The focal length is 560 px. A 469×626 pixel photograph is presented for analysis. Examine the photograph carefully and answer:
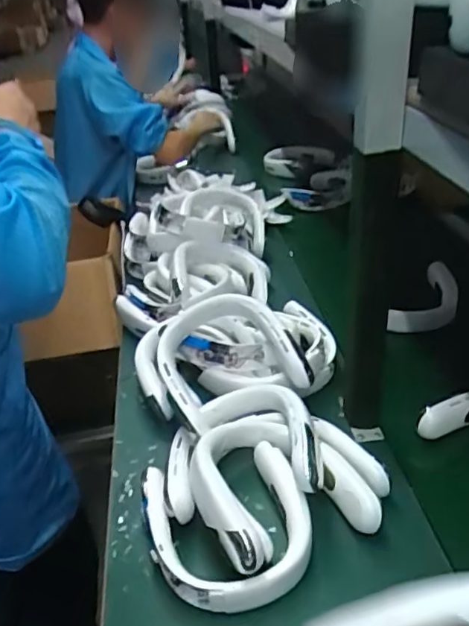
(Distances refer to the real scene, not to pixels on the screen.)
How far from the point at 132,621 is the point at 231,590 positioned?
4.71 inches

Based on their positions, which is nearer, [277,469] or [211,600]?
[211,600]

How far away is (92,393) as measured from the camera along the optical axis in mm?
1400

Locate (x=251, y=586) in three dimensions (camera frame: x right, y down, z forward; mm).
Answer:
(18, 288, 569)

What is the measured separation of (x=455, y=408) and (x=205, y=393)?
379 millimetres

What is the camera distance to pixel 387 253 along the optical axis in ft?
4.56

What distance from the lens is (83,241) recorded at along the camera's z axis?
131.2cm

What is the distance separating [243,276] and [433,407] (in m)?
0.51

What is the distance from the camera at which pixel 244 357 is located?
33.45 inches

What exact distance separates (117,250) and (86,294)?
0.18 metres

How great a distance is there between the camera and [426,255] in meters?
1.32

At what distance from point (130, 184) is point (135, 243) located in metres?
0.56

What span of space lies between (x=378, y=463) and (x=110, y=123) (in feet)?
4.10

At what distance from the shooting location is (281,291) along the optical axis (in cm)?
121.2

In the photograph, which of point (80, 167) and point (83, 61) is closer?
point (83, 61)

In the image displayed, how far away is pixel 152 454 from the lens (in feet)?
2.60

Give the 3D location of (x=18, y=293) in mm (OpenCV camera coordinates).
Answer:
(-219, -20, 564)

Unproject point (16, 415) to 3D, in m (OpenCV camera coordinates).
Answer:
(-0.315, 0.148, 0.786)

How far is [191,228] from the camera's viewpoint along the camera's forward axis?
47.21 inches

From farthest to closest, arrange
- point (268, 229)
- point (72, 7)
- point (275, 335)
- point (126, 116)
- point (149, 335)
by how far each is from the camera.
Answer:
point (72, 7), point (126, 116), point (268, 229), point (149, 335), point (275, 335)

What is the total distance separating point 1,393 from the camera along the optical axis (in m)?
0.77

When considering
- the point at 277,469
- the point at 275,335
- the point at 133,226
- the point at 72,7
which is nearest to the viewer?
the point at 277,469
